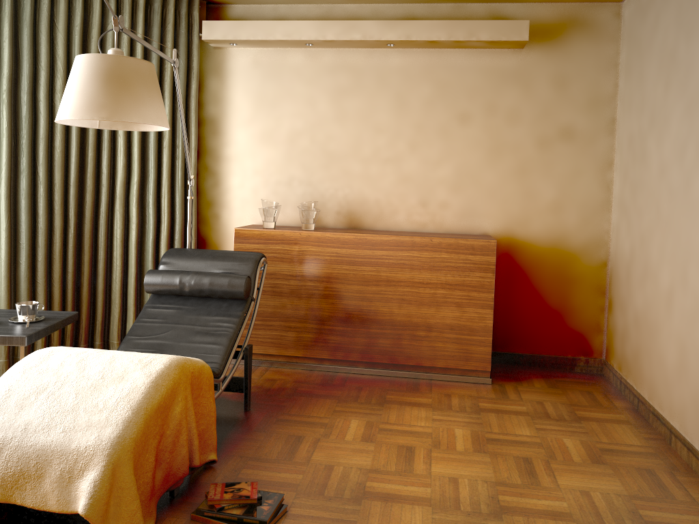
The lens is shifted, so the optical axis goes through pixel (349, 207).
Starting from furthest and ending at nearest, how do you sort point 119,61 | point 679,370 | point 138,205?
point 138,205
point 679,370
point 119,61

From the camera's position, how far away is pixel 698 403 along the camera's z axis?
265cm

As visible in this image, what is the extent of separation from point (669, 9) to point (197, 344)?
298 centimetres

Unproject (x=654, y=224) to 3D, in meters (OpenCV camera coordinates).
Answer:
(1.65, 0.09, 3.26)

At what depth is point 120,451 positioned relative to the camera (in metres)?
1.87

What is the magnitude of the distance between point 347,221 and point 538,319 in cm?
148

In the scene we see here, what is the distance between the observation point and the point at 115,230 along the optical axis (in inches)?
155

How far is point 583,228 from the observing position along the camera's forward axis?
405 centimetres

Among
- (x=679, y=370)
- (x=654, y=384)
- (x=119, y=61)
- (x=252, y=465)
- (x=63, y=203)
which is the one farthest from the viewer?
(x=63, y=203)

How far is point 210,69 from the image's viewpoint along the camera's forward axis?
438 centimetres

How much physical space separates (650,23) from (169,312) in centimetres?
312

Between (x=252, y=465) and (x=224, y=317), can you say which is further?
(x=224, y=317)

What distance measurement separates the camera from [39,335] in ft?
8.61

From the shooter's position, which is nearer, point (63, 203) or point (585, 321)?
point (63, 203)

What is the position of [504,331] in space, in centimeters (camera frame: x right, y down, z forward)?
(107, 85, 414)

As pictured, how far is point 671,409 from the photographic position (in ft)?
9.63

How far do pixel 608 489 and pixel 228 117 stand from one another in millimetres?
3268

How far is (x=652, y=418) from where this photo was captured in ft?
10.3

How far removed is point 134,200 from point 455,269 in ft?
6.99

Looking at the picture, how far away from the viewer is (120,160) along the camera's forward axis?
3.91 m

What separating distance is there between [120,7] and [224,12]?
2.49 feet

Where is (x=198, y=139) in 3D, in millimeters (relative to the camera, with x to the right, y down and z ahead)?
(-1100, -499, 4407)

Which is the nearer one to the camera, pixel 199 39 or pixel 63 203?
pixel 63 203
